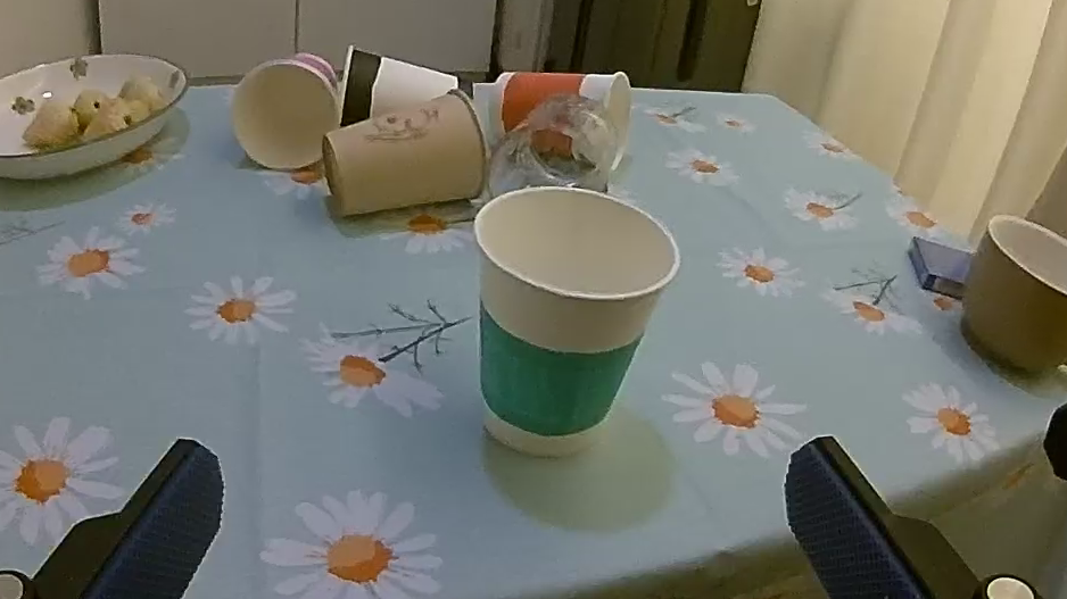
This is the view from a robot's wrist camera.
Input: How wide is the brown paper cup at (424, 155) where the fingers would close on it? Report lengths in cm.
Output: Close to 5.4cm.
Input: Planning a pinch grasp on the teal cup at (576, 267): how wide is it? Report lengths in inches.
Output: My estimate is 2.3in.
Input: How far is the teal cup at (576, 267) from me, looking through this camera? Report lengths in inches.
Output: Its depth is about 11.1in.
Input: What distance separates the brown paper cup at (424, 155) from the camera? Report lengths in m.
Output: Close to 0.399m.
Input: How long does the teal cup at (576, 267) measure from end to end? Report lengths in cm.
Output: My estimate is 10.3cm.
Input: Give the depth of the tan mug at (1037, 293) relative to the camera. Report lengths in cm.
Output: About 32.1cm from the camera.
